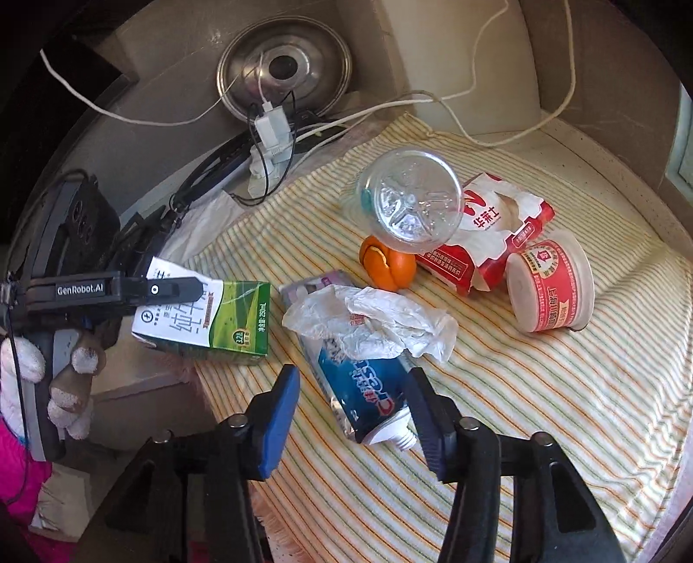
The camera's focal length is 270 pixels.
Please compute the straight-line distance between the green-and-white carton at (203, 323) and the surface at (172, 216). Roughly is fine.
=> About 372 millimetres.
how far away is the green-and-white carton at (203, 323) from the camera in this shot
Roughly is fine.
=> About 177 millimetres.
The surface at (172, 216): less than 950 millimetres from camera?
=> Yes.
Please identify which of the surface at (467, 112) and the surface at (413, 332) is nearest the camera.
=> The surface at (413, 332).
